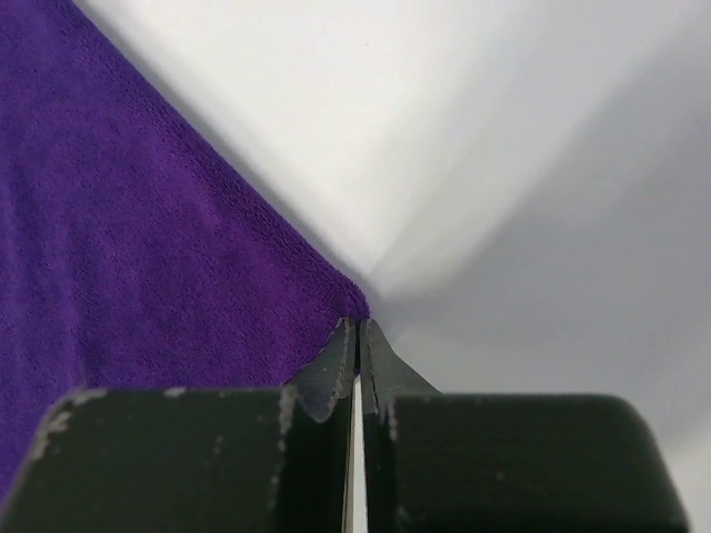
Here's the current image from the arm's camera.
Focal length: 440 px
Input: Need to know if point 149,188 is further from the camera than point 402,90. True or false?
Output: True.
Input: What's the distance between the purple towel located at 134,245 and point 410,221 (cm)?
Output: 12.3
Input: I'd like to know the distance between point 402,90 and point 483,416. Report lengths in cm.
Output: 13.6
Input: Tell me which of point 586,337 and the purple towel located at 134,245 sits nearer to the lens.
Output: point 586,337
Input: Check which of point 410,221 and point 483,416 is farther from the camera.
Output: point 410,221
